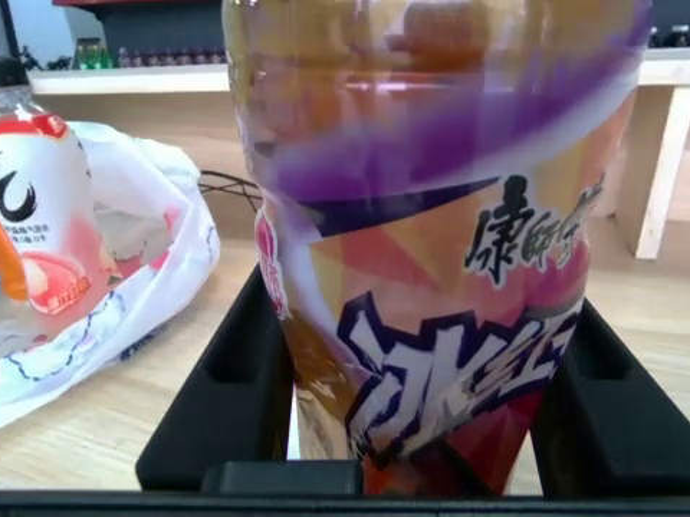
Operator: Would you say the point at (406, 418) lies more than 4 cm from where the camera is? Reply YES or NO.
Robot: YES
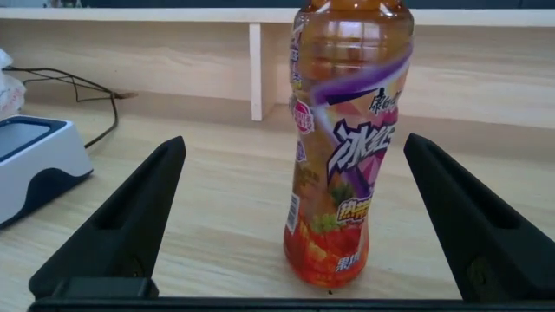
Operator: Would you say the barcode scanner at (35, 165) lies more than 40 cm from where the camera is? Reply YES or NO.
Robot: NO
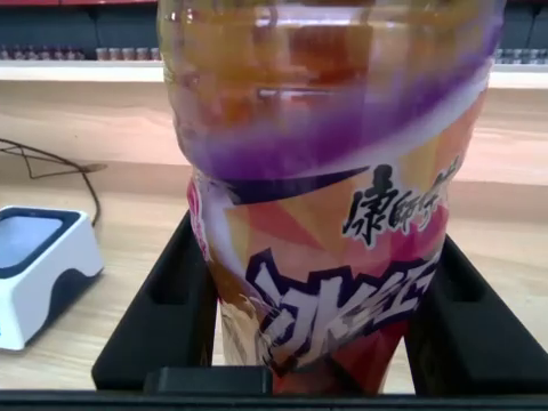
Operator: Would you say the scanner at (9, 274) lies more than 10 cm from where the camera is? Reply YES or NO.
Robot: YES
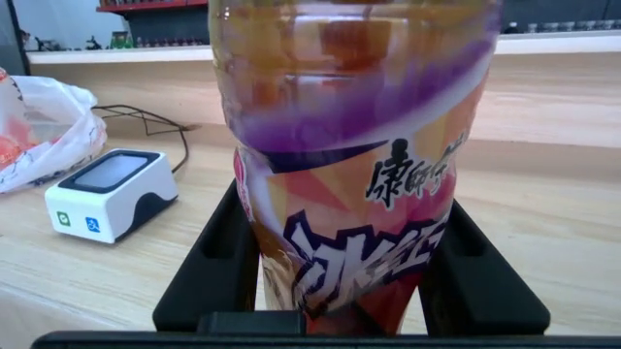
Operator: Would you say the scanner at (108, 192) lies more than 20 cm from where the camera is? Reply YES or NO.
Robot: YES
